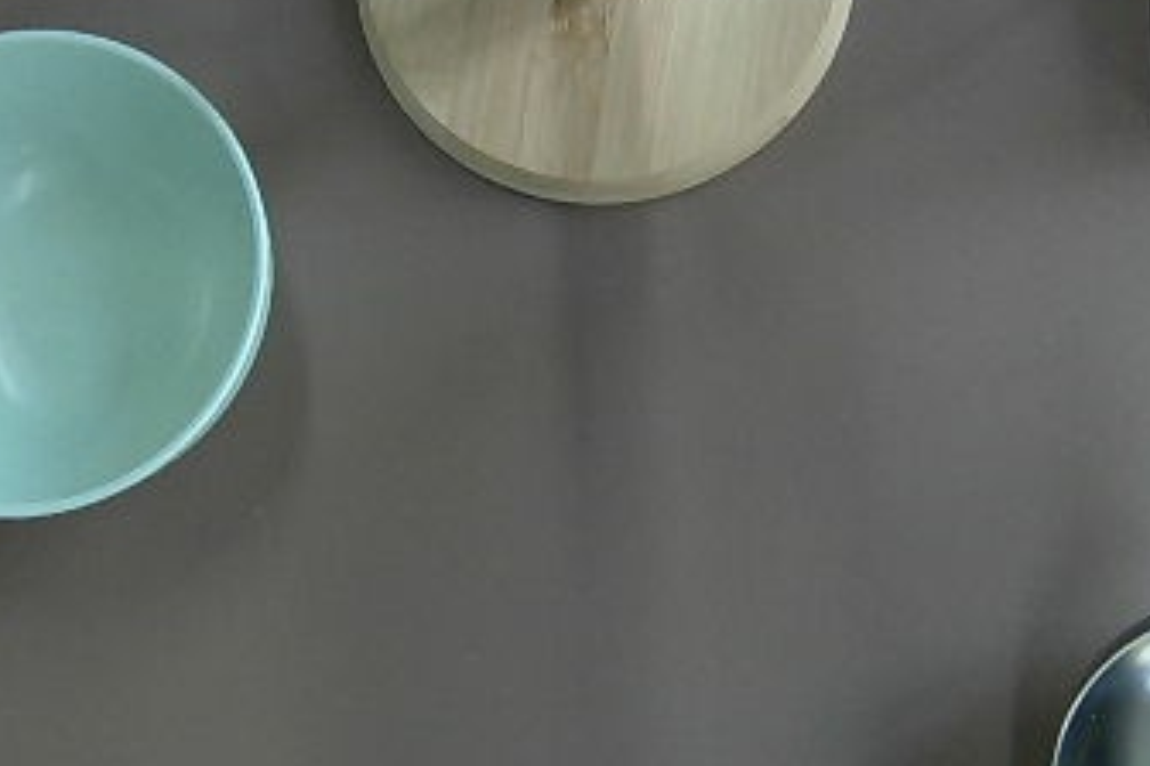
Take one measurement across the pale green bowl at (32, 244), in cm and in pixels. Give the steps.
Physical size ~ 13.2 cm
Edge pixels: (27, 32), (27, 514)
Apparent size = 514 - 32 = 482 px
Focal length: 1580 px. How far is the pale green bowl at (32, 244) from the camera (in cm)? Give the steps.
Depth = focal length * physical size / apparent size = 1580 * 13.2 / 482 = 43.3 cm
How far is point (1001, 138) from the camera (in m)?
0.464
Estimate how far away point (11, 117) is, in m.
0.454
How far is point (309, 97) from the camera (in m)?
0.486
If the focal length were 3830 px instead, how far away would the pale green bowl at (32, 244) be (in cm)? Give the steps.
Depth = focal length * physical size / apparent size = 3830 * 13.2 / 482 = 104.9 cm
